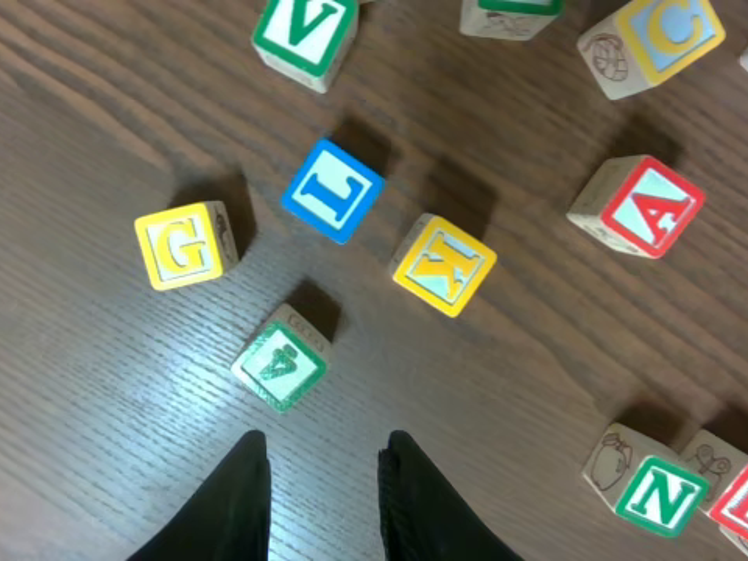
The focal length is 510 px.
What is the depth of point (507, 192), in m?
0.219
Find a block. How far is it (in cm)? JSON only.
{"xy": [636, 208], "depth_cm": 18.8}
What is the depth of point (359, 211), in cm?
19.4
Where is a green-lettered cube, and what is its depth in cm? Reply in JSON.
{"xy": [282, 360], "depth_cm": 20.6}
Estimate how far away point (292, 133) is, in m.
0.219
